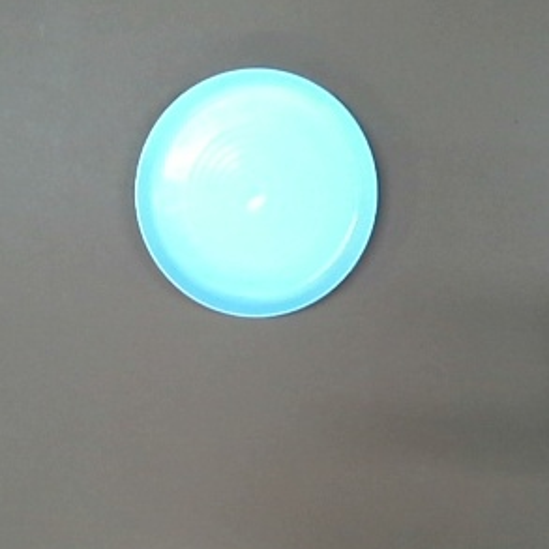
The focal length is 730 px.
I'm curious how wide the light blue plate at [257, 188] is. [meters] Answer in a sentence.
My estimate is 0.187 m.
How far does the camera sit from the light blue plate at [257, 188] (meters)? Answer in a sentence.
That's 0.569 m.
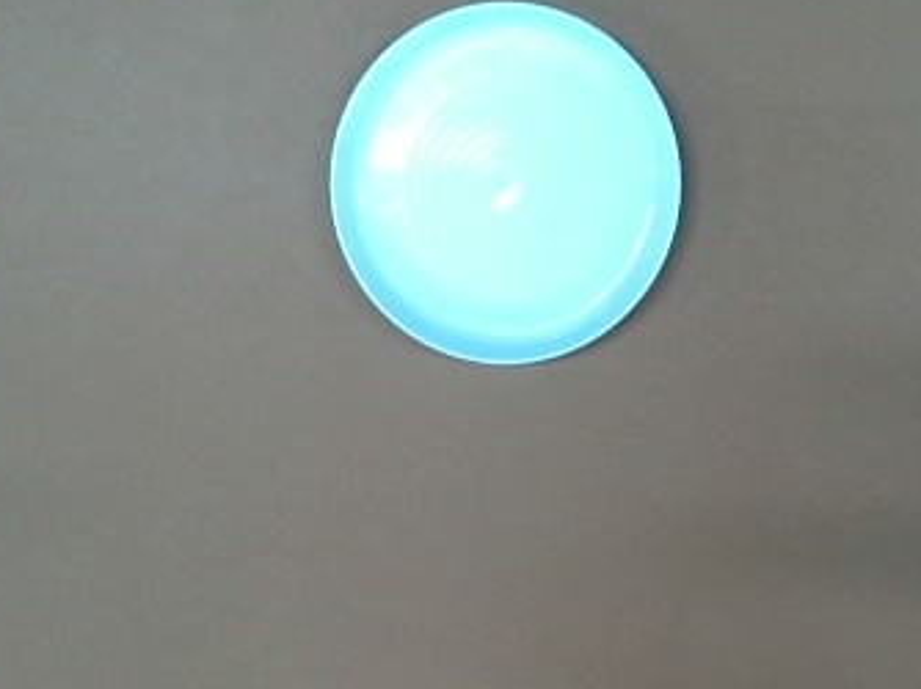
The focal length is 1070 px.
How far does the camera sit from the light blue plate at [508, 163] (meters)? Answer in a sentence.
That's 0.575 m.
